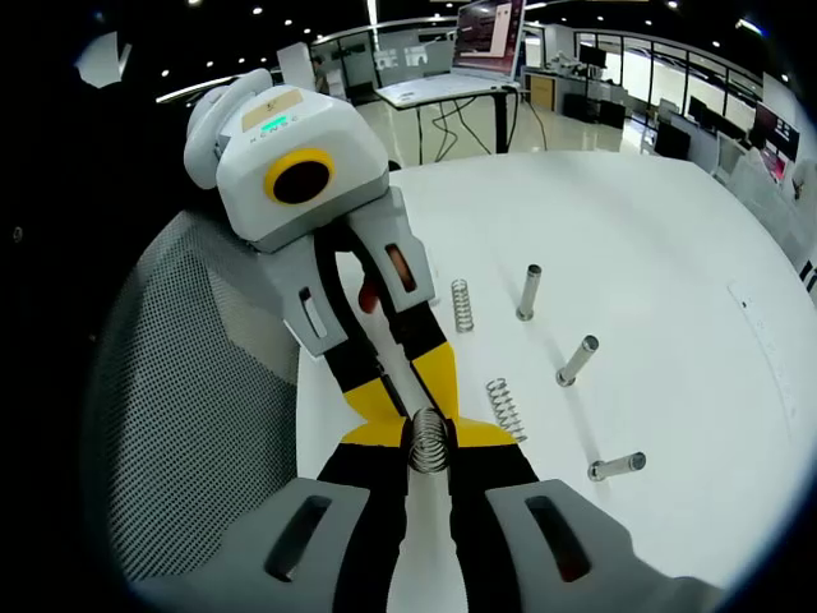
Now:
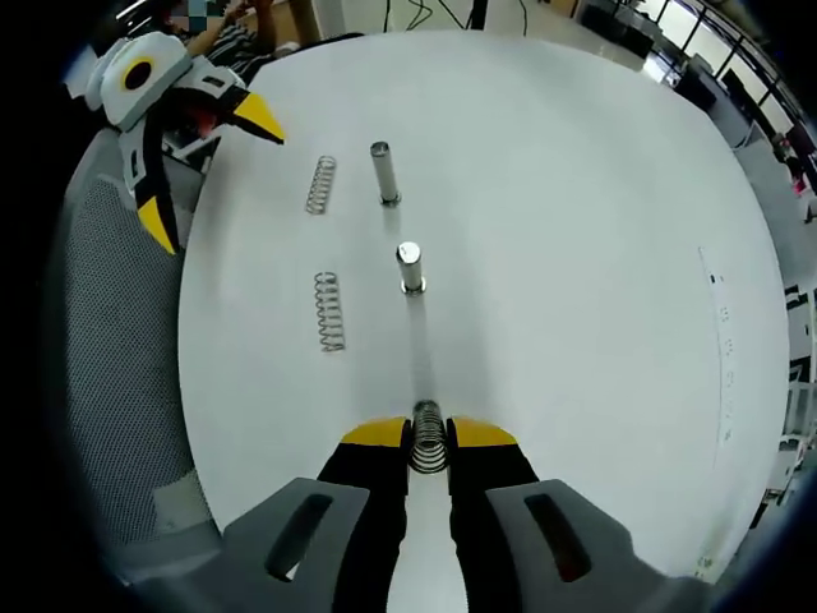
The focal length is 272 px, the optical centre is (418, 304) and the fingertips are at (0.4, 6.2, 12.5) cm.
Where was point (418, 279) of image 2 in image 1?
[576, 368]
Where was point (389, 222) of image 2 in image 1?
[529, 332]
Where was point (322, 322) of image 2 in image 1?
[504, 422]
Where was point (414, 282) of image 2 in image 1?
[569, 374]
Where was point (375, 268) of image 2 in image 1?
[531, 370]
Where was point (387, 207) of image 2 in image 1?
[523, 320]
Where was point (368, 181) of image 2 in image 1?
[500, 298]
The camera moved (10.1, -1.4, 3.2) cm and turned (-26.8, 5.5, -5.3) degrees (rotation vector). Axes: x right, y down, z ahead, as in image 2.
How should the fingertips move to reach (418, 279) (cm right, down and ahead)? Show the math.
Same point in image 1: (576, 368)
Lens distortion: too large to triangulate
Depth by eye ≈ 15.8 cm
Right of the camera = (x - centre x) * depth / focal length = (418 - 418) * 15.8 / 272 = 0.0 cm
Down from the camera = (y - centre y) * depth / focal length = (279 - 304) * 15.8 / 272 = -1.5 cm
From the fingertips = (right, down, depth) - fingertips = (0.0, -1.5, 15.8) - (0.4, 6.2, 12.5) = (-0.4, -7.7, 3.3) cm
Between the fingers? no
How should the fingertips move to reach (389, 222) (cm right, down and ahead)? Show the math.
Same point in image 1: (529, 332)
Lens distortion: too large to triangulate
Depth by eye ≈ 19.0 cm
Right of the camera ≈ -2.1 cm
Down from the camera ≈ -5.9 cm
From the fingertips = (right, down, depth) - fingertips = (-2.1, -5.9, 19.0) - (0.4, 6.2, 12.5) = (-2.5, -12.1, 6.5) cm
Between the fingers? no
